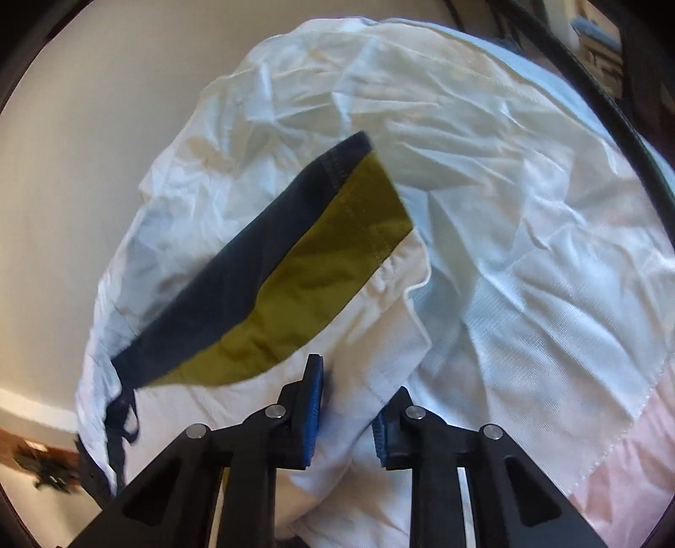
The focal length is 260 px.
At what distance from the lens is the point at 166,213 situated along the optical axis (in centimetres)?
22.4

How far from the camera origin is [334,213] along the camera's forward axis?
135mm

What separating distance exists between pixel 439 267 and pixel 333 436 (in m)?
0.090

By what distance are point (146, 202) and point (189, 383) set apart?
20.7 cm

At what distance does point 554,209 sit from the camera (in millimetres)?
87

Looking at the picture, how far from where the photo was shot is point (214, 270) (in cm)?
17.7

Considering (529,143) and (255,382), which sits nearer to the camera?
(529,143)

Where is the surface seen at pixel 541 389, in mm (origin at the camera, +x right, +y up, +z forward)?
(85, -40, 79)

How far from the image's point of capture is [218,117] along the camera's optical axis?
19.7 cm

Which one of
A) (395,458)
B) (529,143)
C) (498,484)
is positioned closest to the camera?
(498,484)

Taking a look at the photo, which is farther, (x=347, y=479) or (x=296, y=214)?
(x=296, y=214)

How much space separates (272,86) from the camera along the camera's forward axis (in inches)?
6.83

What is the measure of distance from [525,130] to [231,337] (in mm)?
232

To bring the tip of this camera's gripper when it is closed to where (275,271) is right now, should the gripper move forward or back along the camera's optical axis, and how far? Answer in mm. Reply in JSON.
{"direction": "forward", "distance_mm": 25}

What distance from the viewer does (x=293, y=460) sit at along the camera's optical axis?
65mm

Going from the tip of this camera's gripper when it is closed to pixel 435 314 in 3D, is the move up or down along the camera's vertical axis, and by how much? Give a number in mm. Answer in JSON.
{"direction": "up", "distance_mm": 27}

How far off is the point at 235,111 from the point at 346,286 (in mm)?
203

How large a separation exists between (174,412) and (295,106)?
29.6 cm

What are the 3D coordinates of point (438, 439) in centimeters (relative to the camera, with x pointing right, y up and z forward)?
(2.9, -4.3, 6.3)

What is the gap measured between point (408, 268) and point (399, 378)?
50mm

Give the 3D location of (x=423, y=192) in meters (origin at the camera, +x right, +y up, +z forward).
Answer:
(0.046, 0.053, 0.127)

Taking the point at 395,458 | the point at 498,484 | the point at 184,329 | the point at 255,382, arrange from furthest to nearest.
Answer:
the point at 184,329
the point at 255,382
the point at 395,458
the point at 498,484

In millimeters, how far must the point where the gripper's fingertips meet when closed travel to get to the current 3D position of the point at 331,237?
67

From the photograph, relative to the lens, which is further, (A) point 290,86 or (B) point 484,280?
(A) point 290,86

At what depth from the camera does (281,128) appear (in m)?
0.178

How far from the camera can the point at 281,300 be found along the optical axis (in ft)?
0.497

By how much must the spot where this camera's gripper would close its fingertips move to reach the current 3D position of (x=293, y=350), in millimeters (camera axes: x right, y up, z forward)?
(-26, 4, 16)
